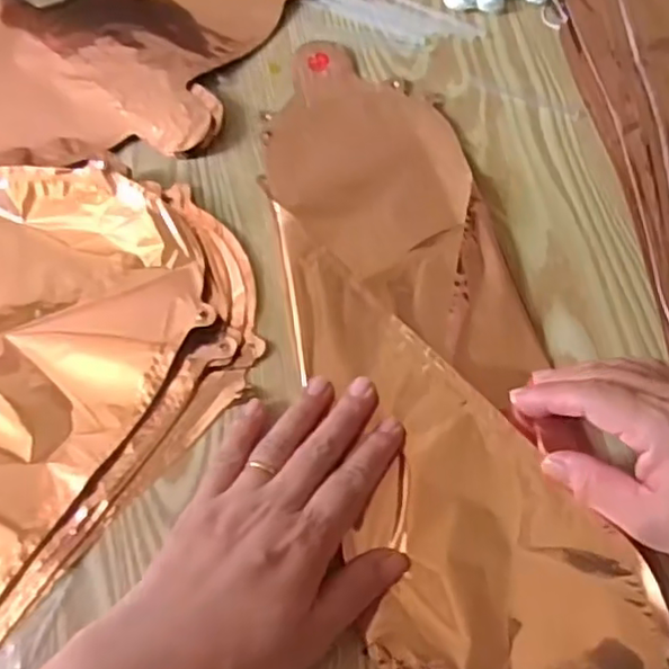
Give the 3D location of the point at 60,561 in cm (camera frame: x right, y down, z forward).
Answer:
(-12.6, 10.6, 36.0)

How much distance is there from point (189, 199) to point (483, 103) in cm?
20.3

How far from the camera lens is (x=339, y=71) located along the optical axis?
482 mm

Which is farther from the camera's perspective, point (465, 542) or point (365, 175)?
point (365, 175)

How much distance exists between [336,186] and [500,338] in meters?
0.142

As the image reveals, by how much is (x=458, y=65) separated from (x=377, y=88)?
60 millimetres

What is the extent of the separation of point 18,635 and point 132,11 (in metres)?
0.405

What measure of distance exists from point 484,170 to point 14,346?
0.949 feet

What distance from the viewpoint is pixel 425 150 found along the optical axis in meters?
0.449

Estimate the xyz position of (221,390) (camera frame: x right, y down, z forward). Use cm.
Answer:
(-5.8, 2.9, 39.1)

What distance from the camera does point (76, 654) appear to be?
0.291 m

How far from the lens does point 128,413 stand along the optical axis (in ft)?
1.266

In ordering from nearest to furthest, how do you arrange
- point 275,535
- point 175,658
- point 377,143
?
1. point 175,658
2. point 275,535
3. point 377,143

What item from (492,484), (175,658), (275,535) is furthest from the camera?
(492,484)

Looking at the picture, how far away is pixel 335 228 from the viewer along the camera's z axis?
1.386ft

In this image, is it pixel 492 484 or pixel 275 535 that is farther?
pixel 492 484

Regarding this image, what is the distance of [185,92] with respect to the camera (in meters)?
0.470

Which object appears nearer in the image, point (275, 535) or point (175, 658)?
point (175, 658)

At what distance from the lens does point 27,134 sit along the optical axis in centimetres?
47.3

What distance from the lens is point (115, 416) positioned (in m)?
0.384

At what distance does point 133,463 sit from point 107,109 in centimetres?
23.5

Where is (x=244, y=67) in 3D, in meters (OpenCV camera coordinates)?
(-0.058, -0.183, 0.488)

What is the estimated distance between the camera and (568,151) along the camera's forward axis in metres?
0.443
